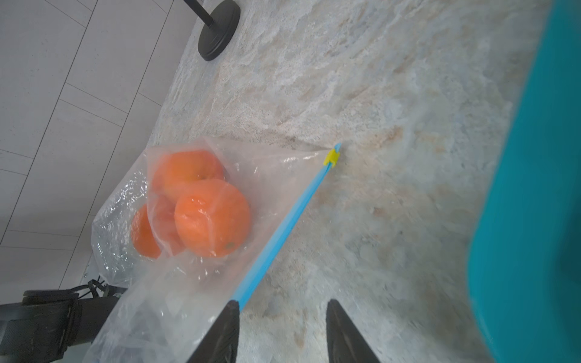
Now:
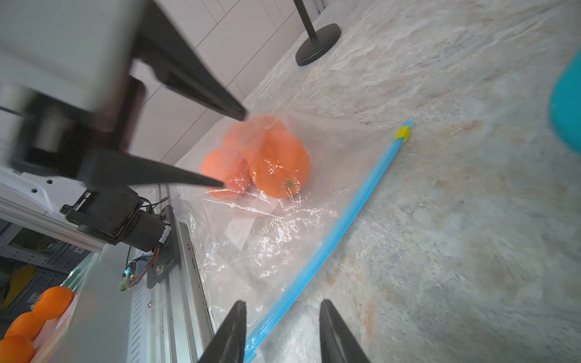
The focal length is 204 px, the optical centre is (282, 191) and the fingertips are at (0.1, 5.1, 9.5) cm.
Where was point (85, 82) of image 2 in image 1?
out of view
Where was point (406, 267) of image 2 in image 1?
[365, 317]
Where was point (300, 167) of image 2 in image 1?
[238, 219]
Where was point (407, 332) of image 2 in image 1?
out of view
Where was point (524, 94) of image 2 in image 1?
[435, 89]
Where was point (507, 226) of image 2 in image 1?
[446, 258]
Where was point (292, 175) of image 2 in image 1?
[231, 233]
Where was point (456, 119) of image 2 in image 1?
[378, 126]
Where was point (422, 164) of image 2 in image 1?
[356, 188]
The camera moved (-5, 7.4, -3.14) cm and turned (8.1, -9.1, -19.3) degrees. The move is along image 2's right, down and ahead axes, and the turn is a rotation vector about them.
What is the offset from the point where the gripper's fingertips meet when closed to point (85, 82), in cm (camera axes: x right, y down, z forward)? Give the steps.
In image 1: out of view, so can't triangulate
Depth by eye ≈ 6.5 cm
Right of the camera ≈ -6.3 cm
Down from the camera ≈ -3.2 cm
From the fingertips = (right, down, depth) − fingertips = (-6.3, -3.2, 6.5) − (0.1, 5.1, 9.5) = (-6.4, -8.3, -3.0) cm
Would closing now pinch that exact spot? no
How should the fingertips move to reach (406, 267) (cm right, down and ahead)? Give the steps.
In image 1: (365, 317)
Lens distortion: small
Corrected for the turn = (365, 317) rotated by (-8.1, 9.1, 19.3) degrees = (355, 403)
Shift in y = 403 − 267 = 136 px
Pixels from centre = 403 − 191 = 212 px
Depth = (focal length × move down − pixels from centre × move ahead) ÷ shift = (204 × 7.4 − 212 × (-3.14)) ÷ 136 = (1509.6 − (-665.68)) ÷ 136 = 2175.28 ÷ 136 = 16.0 cm
Right of the camera ≈ 9.8 cm
Down from the camera ≈ 5.6 cm
From the fingertips = (right, down, depth) − fingertips = (9.8, 5.6, 16.0) − (0.1, 5.1, 9.5) = (9.7, 0.5, 6.5) cm
Would closing now pinch that exact spot? no
